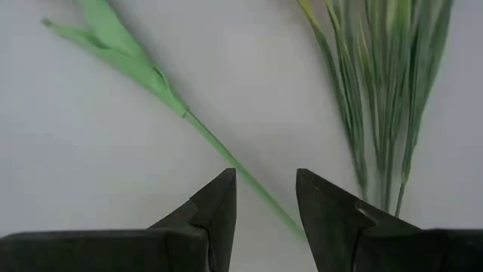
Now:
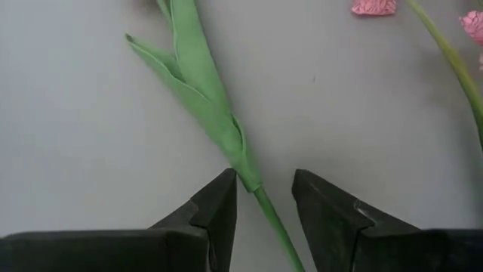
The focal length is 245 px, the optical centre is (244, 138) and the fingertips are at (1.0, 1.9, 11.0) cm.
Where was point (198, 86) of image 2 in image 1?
[118, 49]
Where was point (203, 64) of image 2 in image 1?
[117, 30]
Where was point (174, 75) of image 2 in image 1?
[98, 45]
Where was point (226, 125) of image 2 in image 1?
[149, 72]
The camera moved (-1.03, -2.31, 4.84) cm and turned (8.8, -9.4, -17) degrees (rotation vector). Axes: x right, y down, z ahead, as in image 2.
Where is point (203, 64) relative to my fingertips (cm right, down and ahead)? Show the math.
In image 1: (117, 30)
Lens distortion: small, but there's too little parallax to triangulate reliably
Estimated depth ≈ 11.0 cm
Right of the camera = (x - centre x) * depth / focal length = (203 - 244) * 11.0 / 245 = -1.8 cm
Down from the camera = (y - centre y) * depth / focal length = (64 - 138) * 11.0 / 245 = -3.3 cm
Offset = (right, down, depth) - fingertips = (-1.8, -3.3, 11.0) - (1.0, 1.9, 11.0) = (-2.8, -5.2, 0.0) cm
Between the fingers? no
